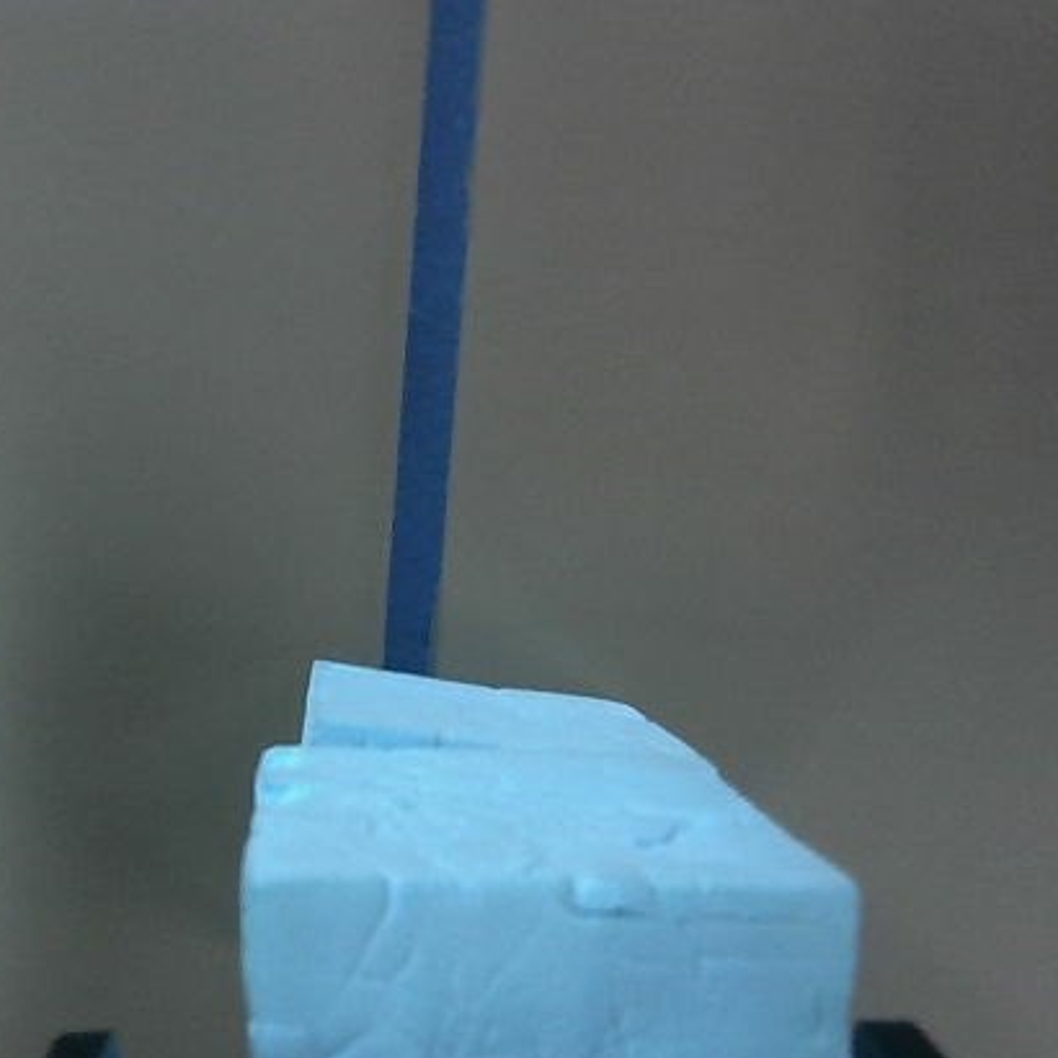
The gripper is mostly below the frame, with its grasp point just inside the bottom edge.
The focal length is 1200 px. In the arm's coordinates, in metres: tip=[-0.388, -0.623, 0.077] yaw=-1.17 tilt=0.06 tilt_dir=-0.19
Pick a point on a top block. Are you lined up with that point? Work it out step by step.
Top block: pixel (543, 1007)
Going straight down, the gripper lands at: (476, 1053)
Offset right in the image ≈ 0.002 m
Offset up in the image ≈ 0.023 m
Image right, in the arm's axes = (cos(yaw), sin(yaw)) = (cos(-1.17), sin(-1.17)) = (0.390, -0.921)
Image up, in the arm's axes = (-sin(yaw), cos(yaw)) = (0.921, 0.390)
Move = offset right · image right + offset up · image up = 0.002 · (0.390, -0.921) + 0.023 · (0.921, 0.390) = (0.022, 0.007) m
Goal = tip + move = (-0.388, -0.623) + (0.022, 0.007) = (-0.366, -0.616) m
Length of the move = √(0.022² + 0.007²) = 0.023 m
Lined up (within 0.02 m)? 0.023 ≥ 0.02, so no
